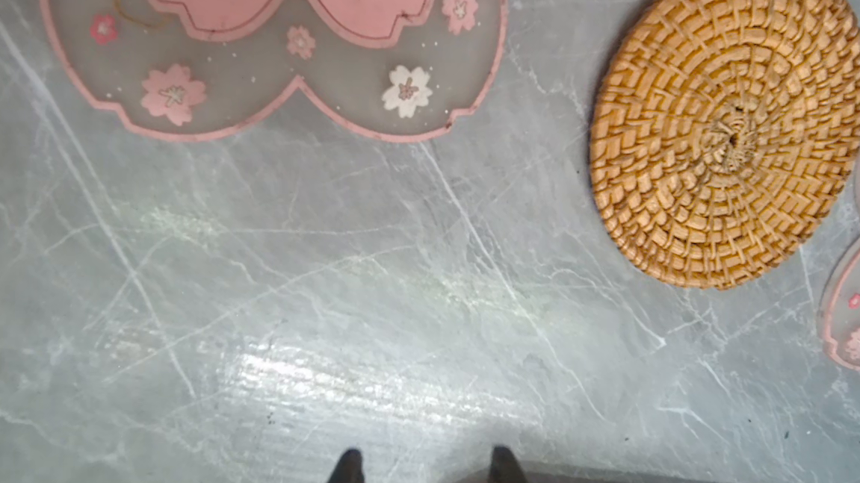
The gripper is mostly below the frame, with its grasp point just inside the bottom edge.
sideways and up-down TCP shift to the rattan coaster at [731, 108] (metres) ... right: 0.102, up: 0.035
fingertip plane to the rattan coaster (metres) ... 0.101
